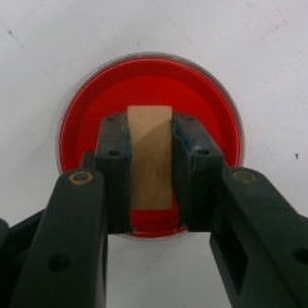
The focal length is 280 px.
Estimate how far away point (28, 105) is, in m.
0.136
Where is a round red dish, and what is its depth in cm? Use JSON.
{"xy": [86, 109], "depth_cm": 12.0}
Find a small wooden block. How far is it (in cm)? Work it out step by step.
Position in the image: (150, 157)
Opposite edges: (149, 105), (149, 211)
Size in pixels = 211 - 105 = 106 px
Real size ≈ 3.9 cm
Depth = focal length × real size / size in pixels = 280 × 3.9 / 106 = 10.3 cm
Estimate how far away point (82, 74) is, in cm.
13.3
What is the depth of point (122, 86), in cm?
11.9
